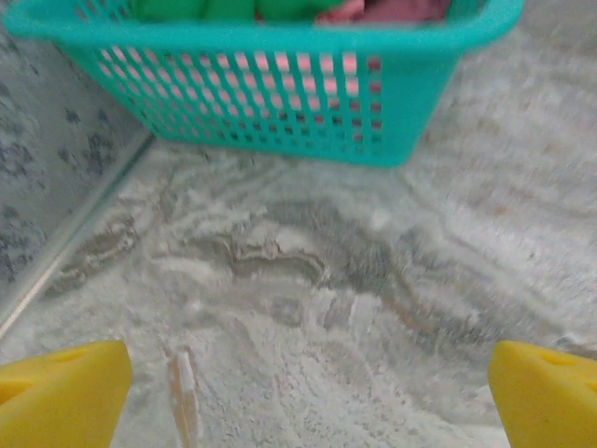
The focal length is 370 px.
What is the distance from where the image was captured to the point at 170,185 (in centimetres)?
25.6

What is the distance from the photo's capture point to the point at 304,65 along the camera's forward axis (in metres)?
0.165

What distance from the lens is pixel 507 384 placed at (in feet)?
0.280

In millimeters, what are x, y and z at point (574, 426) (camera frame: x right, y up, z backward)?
(49, -36, -65)

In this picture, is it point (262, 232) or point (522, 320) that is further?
point (262, 232)

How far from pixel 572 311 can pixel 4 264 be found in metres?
0.364

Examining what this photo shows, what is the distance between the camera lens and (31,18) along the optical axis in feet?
0.657

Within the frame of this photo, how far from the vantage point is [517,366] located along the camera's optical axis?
3.22 inches

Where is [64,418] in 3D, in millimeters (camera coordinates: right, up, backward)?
(-47, -38, -71)

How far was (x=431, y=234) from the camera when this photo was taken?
203 millimetres

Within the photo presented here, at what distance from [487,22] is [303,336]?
0.498ft

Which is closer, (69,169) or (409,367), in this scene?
(409,367)

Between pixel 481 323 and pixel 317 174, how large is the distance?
5.14 inches

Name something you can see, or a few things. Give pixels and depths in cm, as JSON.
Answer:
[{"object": "teal basket", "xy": [280, 42], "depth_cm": 14.6}]

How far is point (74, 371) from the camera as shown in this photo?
0.074 m

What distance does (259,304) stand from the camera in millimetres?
192

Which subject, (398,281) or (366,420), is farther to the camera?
(398,281)

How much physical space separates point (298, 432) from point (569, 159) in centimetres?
22.0
